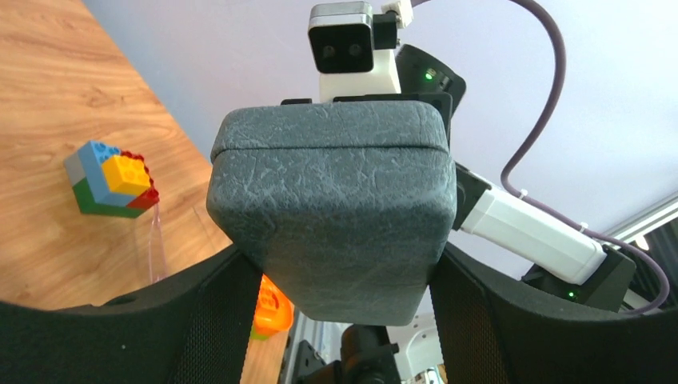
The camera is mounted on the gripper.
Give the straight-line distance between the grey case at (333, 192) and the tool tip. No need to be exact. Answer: That's about 7 cm.
